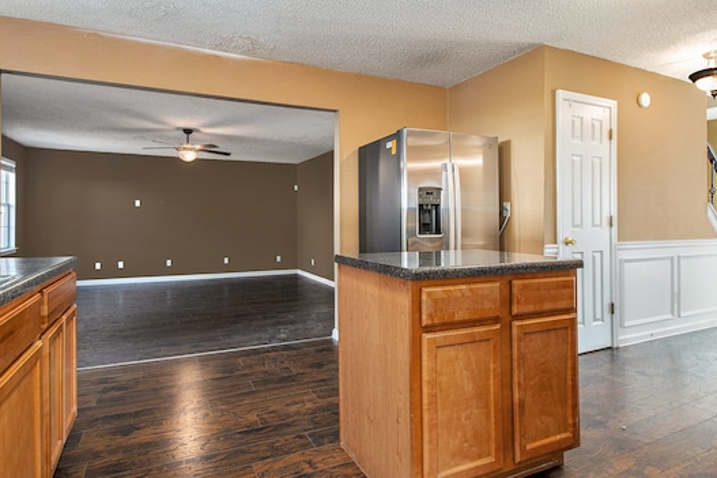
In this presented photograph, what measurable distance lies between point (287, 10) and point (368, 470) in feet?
8.82

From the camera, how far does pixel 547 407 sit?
1687 millimetres

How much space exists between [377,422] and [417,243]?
178cm

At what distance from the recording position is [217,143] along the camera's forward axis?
6.57 meters

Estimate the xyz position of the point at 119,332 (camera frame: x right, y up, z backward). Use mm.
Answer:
(-2443, -955, -3994)

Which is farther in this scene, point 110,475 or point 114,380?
point 114,380

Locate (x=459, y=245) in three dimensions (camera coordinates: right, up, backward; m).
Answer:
(0.82, -0.05, -3.32)

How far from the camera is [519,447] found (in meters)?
1.62

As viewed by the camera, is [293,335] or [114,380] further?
[293,335]

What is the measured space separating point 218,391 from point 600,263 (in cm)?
317

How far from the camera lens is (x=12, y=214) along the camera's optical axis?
627 centimetres

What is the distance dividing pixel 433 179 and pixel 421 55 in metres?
1.07

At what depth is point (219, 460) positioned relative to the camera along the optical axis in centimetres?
182

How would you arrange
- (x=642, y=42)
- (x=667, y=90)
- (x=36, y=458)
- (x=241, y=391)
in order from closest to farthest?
(x=36, y=458)
(x=241, y=391)
(x=642, y=42)
(x=667, y=90)

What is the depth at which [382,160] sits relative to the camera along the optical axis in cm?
341

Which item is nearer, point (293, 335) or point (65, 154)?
point (293, 335)

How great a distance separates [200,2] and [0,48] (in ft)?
4.78

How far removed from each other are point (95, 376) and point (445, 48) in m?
3.64

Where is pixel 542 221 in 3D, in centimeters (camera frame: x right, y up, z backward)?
(144, 14, -324)

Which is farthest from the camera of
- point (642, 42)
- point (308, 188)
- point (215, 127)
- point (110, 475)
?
point (308, 188)

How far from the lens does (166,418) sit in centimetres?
221

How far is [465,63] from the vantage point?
3.56 metres

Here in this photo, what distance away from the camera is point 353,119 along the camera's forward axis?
12.4ft
